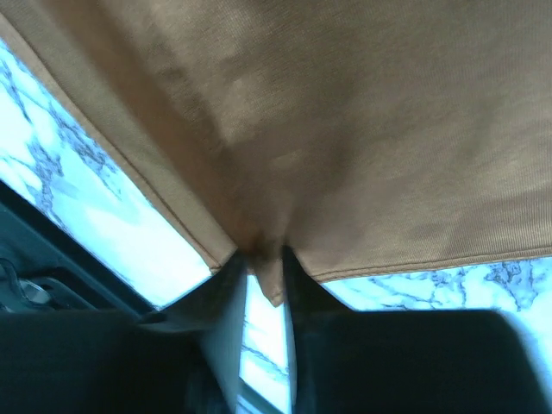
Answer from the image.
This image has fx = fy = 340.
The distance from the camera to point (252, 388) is 12.3 inches.
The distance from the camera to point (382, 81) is 3.6 inches.
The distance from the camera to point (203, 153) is 4.8 inches.
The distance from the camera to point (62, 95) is 4.6 inches.
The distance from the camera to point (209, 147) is 4.8 inches.
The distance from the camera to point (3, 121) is 5.2 inches.
